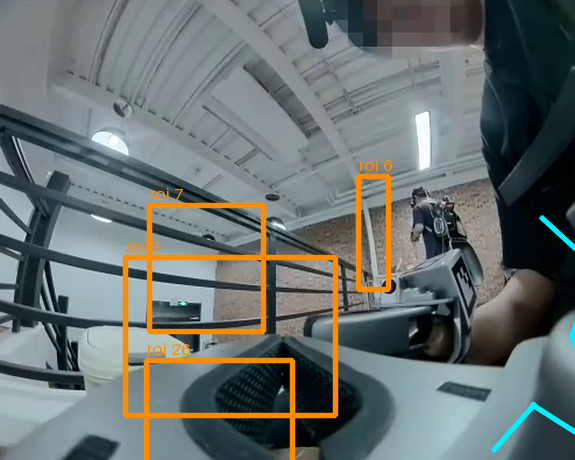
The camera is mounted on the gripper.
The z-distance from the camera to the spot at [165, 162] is 334 centimeters.
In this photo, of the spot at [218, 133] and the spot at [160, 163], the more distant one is the spot at [160, 163].
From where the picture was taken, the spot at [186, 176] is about 386 centimeters away.
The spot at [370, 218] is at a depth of 422 centimeters.
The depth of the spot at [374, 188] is 396 centimeters.
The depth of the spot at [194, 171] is 376 centimeters.
